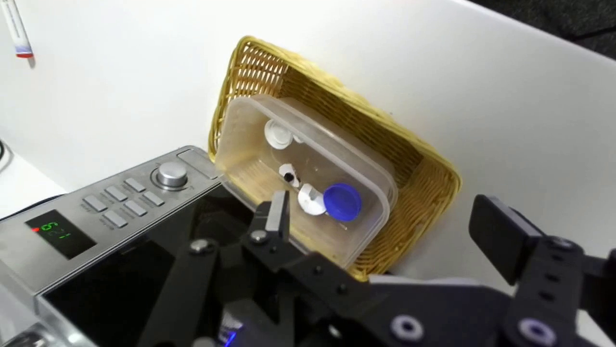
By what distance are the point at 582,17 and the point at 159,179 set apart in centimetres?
125.5

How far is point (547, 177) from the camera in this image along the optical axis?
12.00 inches

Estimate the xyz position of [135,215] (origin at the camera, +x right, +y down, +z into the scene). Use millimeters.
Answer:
(-165, 42, 326)

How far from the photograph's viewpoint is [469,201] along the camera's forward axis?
1.125ft

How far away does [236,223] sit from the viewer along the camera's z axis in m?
0.374

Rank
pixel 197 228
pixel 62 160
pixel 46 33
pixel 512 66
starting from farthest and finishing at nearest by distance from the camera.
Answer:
pixel 62 160, pixel 46 33, pixel 197 228, pixel 512 66

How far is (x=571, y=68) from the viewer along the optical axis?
269 millimetres

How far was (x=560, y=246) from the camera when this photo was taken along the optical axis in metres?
0.109

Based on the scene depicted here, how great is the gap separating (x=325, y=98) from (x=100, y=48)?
36.8 centimetres

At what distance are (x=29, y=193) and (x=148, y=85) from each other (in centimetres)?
41.4

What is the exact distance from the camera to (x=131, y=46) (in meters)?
0.465

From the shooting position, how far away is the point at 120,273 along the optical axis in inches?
10.82

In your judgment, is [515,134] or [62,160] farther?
[62,160]

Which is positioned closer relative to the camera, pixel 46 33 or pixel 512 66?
pixel 512 66

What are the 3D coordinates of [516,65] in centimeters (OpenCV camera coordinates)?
(18.5, -9.3, 28.6)

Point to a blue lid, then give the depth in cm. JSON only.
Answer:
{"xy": [341, 202], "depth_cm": 34.1}

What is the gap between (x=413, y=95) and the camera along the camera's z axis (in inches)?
13.05

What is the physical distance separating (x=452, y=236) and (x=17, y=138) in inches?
33.77
